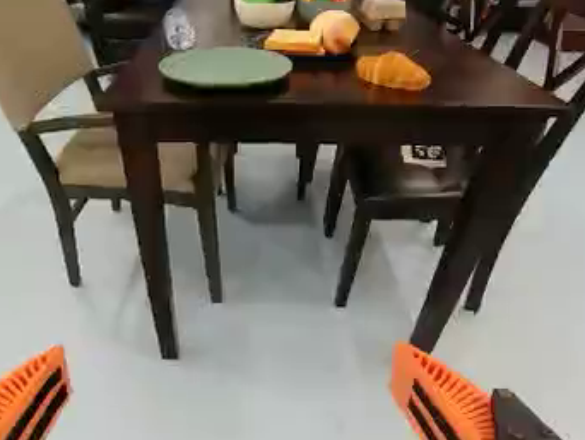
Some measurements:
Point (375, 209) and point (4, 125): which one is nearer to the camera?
Point (375, 209).
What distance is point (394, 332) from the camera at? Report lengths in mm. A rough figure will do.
1185 mm.
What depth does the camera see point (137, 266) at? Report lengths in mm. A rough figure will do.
1302 mm.
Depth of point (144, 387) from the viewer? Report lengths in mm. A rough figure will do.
946 mm.
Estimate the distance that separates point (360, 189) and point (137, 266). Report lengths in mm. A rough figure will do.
750 mm.
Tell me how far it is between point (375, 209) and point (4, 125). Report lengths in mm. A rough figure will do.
2185 mm.
